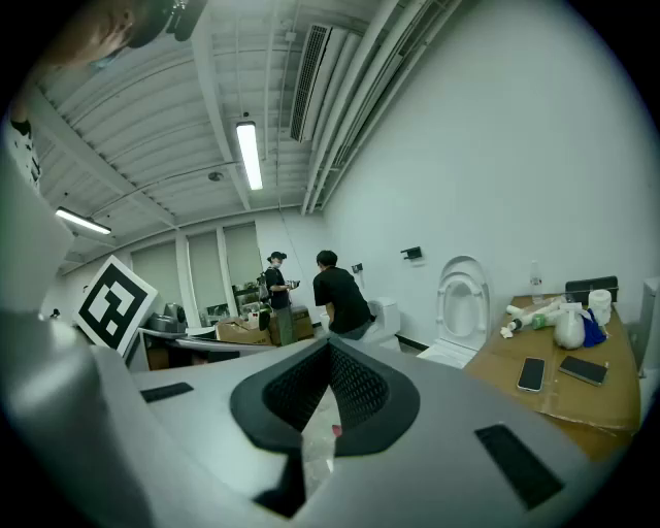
(1) Need depth of pixel column 277, row 198 from the camera.
A. 5.1 feet
B. 10.1 feet
Solution: B. 10.1 feet
(2) Estimate depth: the seat at column 462, row 293.
A. 23.9 feet
B. 5.2 feet
C. 2.4 feet
D. 11.2 feet
Solution: C. 2.4 feet
(3) the camera and pixel column 396, row 223 less than 6 feet apart?
A. Yes
B. No
Solution: A. Yes
(4) Tell which is farther away: pixel column 264, row 238 or pixel column 277, row 274.
A. pixel column 277, row 274
B. pixel column 264, row 238
Solution: B. pixel column 264, row 238
(5) What's the depth of pixel column 380, row 173 in this frame?
A. 5.1 feet
B. 8.8 feet
C. 3.0 feet
Solution: A. 5.1 feet
(6) Is pixel column 257, row 207 more distant from the camera than 17 feet?
A. Yes
B. No
Solution: B. No
